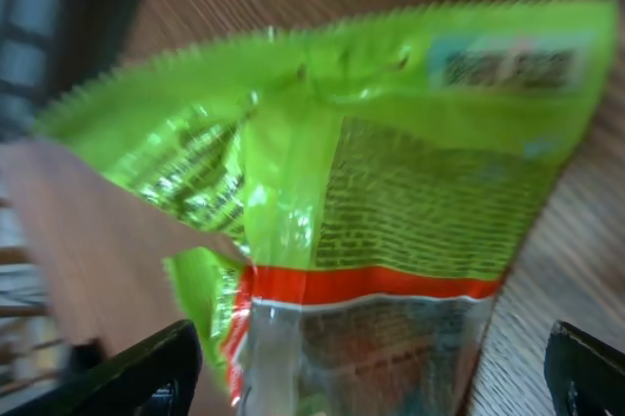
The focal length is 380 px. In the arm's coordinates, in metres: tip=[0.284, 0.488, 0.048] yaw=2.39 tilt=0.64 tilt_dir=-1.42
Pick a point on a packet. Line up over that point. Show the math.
Packet: at (359, 143)
Spot straight below the gripper: (394, 325)
Offset right in the image ~ 0.000 m
Offset up in the image ~ 0.049 m
Image right, in the arm's axes = (cos(yaw), sin(yaw)) = (cos(2.39), sin(2.39)) = (-0.731, 0.683)
Image up, in the arm's axes = (-sin(yaw), cos(yaw)) = (-0.683, -0.731)
Move = offset right * image right + offset up * image up = 0.000 * (-0.731, 0.683) + 0.049 * (-0.683, -0.731) = (-0.033, -0.036) m
Target = tip + move = (0.284, 0.488) + (-0.033, -0.036) = (0.251, 0.452) m
Length of the move = sqrt((-0.033)**2 + (-0.036)**2) = 0.049 m
Already lined up (within 0.02 m)? 0.049 >= 0.02, so no
